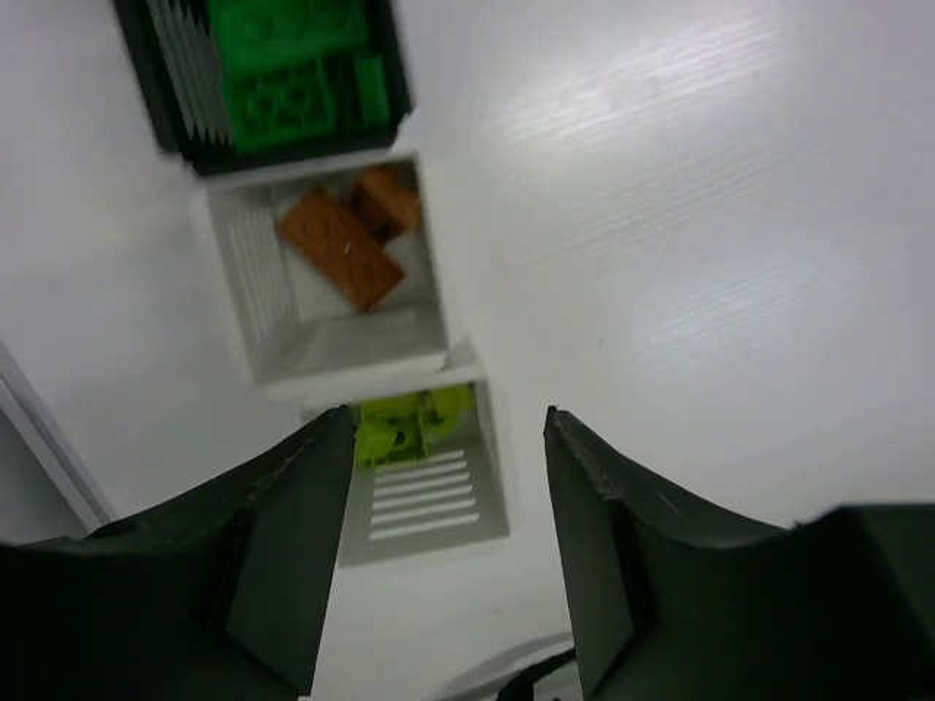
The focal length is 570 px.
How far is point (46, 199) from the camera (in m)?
0.283
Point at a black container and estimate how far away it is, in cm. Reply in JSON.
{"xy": [167, 32], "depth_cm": 19.2}
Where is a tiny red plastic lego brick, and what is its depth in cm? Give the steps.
Pixel: (319, 227)
Opposite edges: (297, 205), (387, 292)
Size in pixels = sqrt((387 - 297)**2 + (292 - 205)**2) = 125 px
Real size ~ 6.3 cm
Distance = focal length * real size / size in pixels = 570 * 6.3 / 125 = 28.7 cm
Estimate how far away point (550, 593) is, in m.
0.382
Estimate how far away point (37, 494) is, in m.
0.361
